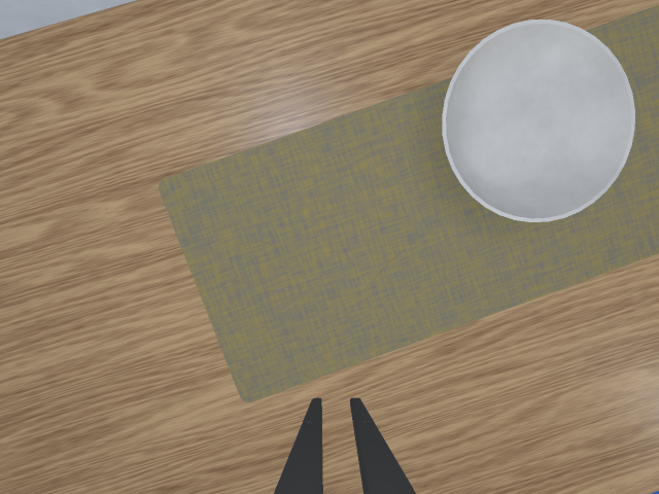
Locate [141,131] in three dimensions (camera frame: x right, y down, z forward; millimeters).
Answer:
(-155, -95, 297)

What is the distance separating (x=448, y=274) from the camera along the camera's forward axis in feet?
1.040

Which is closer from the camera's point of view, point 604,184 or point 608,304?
point 604,184

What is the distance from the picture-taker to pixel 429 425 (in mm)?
327

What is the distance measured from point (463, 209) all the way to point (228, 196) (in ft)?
0.664

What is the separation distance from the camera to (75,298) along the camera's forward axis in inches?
11.98

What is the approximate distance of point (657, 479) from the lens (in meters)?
0.341

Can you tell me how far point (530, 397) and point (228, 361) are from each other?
0.903ft

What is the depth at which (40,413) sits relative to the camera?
1.017 ft

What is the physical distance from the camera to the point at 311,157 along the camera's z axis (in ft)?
0.998

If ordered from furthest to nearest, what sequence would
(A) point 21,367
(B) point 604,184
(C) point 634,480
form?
(C) point 634,480, (A) point 21,367, (B) point 604,184

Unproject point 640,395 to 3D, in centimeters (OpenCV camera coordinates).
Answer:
(28.9, 13.8, 33.4)

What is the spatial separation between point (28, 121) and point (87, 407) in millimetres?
243

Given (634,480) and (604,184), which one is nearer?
(604,184)

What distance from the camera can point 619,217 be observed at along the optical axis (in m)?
0.320

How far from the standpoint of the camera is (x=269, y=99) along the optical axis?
0.300 metres

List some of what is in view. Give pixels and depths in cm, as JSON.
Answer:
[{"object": "bowl", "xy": [539, 120], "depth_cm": 30.7}]

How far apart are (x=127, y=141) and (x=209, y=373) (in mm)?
207
